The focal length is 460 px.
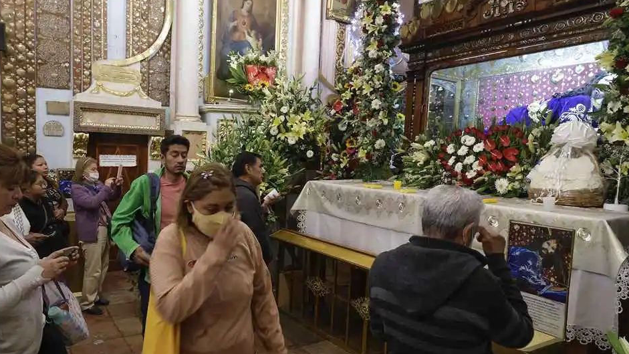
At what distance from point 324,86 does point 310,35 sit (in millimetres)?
1080

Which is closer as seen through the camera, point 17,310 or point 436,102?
point 17,310

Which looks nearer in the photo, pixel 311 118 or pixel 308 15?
pixel 311 118

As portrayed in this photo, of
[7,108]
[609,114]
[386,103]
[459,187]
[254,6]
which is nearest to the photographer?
[459,187]

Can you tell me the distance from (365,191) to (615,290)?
7.28 feet

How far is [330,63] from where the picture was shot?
984 centimetres

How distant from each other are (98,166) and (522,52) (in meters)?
6.08

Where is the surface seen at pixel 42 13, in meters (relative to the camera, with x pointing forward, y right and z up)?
(6.64, -4.01, 2.40)

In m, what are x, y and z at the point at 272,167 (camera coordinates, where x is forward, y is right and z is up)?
(5.12, -0.48, 0.10)

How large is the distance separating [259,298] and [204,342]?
349 millimetres

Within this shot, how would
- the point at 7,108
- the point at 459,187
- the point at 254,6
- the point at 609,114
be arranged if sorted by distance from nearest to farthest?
the point at 459,187 → the point at 609,114 → the point at 7,108 → the point at 254,6

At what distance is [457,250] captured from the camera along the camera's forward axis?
163 centimetres

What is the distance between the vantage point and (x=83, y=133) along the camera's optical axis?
22.2 feet

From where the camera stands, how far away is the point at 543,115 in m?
4.19

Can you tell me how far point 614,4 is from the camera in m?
4.06

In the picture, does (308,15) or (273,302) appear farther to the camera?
(308,15)

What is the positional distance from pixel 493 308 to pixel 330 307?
3354 millimetres

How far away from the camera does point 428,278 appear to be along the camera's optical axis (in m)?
1.60

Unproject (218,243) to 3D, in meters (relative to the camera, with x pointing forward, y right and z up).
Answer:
(1.61, -0.34, -0.24)

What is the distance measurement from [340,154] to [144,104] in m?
3.70

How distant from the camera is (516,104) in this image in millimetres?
5405

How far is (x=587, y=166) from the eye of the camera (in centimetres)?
344

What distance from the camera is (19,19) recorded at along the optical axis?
643cm
